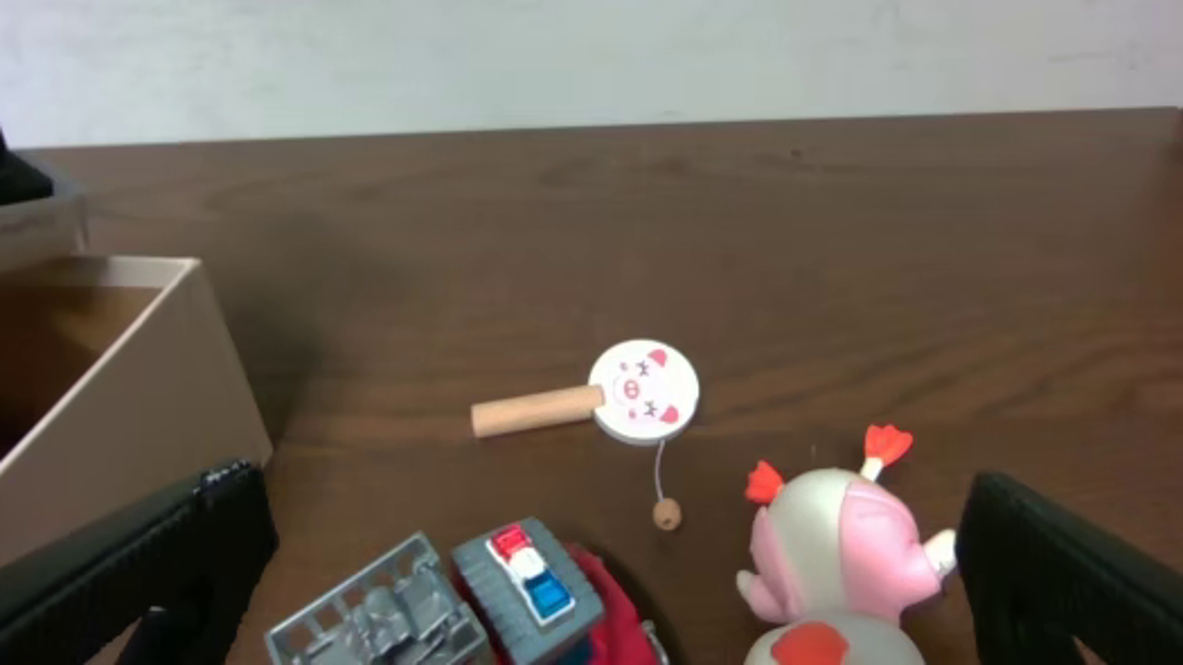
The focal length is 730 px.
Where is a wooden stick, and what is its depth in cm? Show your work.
Position in the image: (557, 406)
Endpoints: (471, 421), (603, 400)
Span in the image = √((603 - 471)² + (421 - 400)²) = 134 px
Real span ≈ 5.8 cm
Distance = focal length × real span / span in the image = 730 × 5.8 / 134 = 31.6 cm
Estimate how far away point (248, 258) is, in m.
0.456
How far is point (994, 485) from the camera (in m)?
0.087
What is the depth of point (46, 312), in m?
0.274
